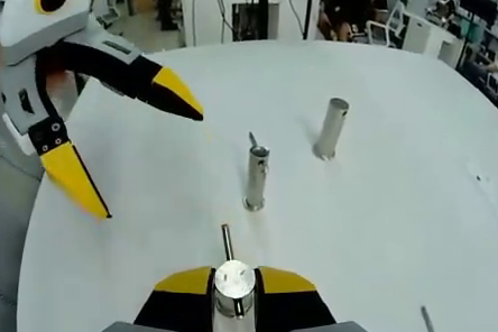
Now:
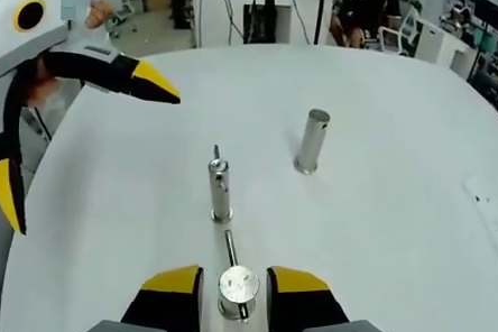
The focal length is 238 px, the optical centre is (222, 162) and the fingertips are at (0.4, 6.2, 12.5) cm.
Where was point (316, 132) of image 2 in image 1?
[336, 120]
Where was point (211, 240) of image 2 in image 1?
[245, 229]
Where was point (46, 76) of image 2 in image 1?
[58, 69]
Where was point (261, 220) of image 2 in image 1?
[291, 206]
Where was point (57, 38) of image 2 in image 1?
[79, 25]
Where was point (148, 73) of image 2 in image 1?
[168, 80]
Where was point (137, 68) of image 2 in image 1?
[159, 74]
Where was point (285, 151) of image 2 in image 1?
[303, 139]
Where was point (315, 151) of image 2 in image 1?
[334, 139]
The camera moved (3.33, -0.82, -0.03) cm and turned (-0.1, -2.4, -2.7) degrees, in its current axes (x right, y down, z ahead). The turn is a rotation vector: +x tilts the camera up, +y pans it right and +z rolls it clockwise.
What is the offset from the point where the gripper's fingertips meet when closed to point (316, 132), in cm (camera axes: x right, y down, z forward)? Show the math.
In image 1: (336, 120)
Lens distortion: too large to triangulate
Depth by eye ≈ 19.7 cm
Right of the camera ≈ 8.2 cm
Down from the camera ≈ -2.6 cm
From the fingertips = (right, down, depth) - fingertips = (8.2, -2.6, 19.7) - (0.4, 6.2, 12.5) = (7.8, -8.8, 7.2) cm
Between the fingers? no
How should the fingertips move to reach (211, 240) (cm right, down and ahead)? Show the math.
In image 1: (245, 229)
Lens distortion: small
With the camera's turn undone = (245, 229) rotated by (0.1, 2.4, 2.7) degrees = (252, 230)
Disparity in x = 252 - 211 = 41 px
Pixels from centre = 252 - 222 = 30 px
Depth = (focal length · move right - pixels from centre · move ahead) / disparity = (238 · 3.33 - 30 · (-0.03)) / 41 = (792.54 - (-0.9)) / 41 = 793.44 / 41 = 19.4 cm
Right of the camera ≈ -1.0 cm
Down from the camera ≈ 6.6 cm
From the fingertips = (right, down, depth) - fingertips = (-1.0, 6.6, 19.4) - (0.4, 6.2, 12.5) = (-1.4, 0.4, 6.9) cm
Between the fingers? no
